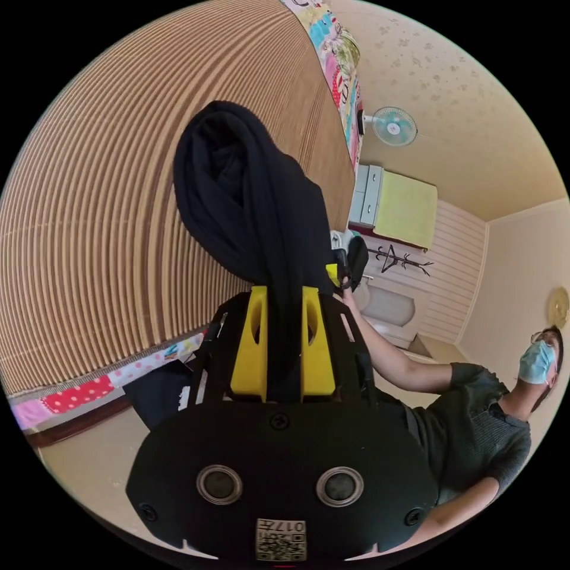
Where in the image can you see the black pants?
(255, 202)

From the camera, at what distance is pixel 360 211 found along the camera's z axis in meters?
2.325

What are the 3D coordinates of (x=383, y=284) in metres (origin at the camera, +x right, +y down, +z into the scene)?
(1.855, -0.114, 2.936)

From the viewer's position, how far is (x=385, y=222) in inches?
92.20

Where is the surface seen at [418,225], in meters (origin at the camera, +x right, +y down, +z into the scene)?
(2.176, -1.085, 2.161)

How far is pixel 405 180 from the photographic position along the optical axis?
196.0 cm

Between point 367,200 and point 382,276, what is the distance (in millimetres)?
1453

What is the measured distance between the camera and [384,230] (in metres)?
2.390

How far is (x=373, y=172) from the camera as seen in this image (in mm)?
2043

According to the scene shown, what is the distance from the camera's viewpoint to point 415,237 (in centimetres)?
224.8

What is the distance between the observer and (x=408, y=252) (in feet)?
8.379

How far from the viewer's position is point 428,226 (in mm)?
2092

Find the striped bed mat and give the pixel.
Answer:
(89, 208)
